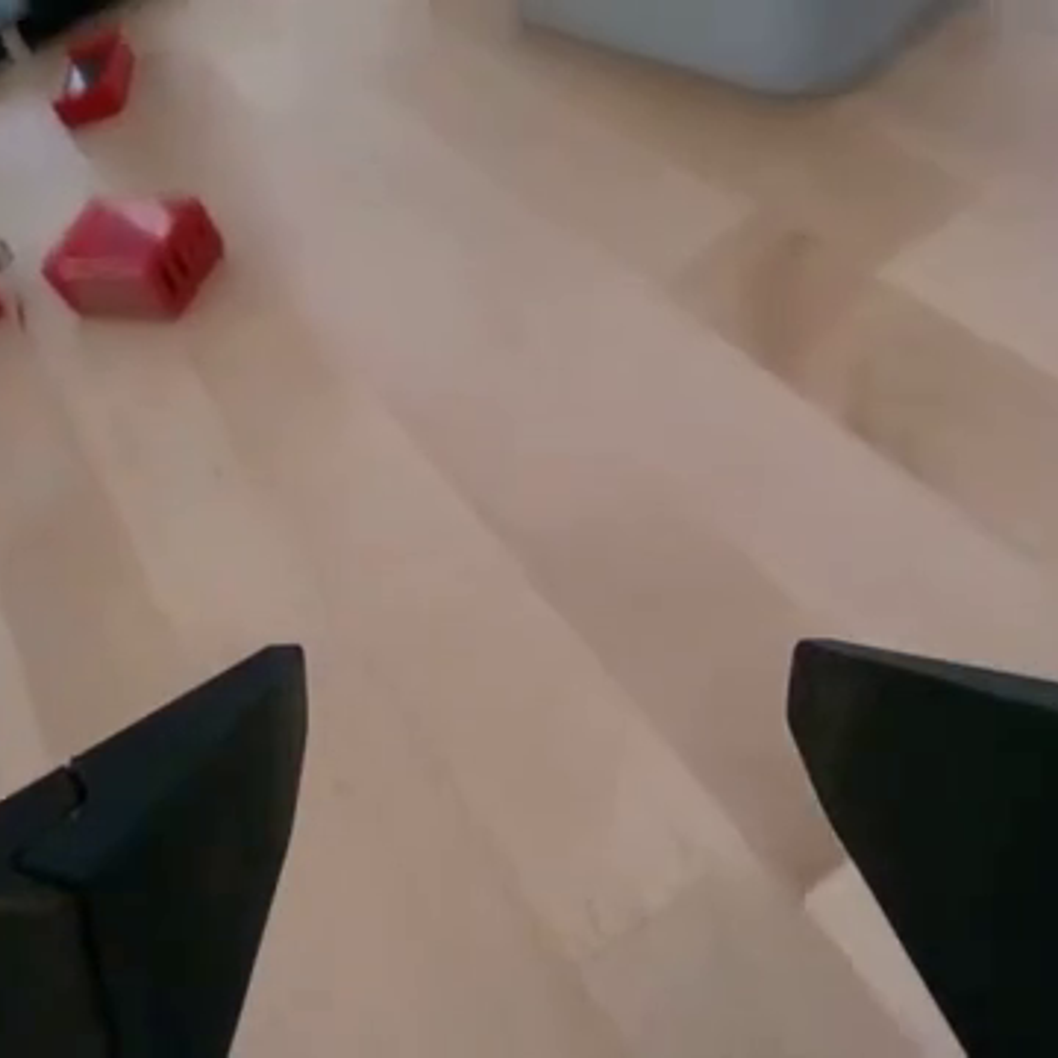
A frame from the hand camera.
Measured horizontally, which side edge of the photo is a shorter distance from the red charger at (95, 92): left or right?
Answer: left
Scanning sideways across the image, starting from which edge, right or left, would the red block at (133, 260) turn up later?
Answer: right
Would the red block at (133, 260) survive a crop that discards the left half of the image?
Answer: no
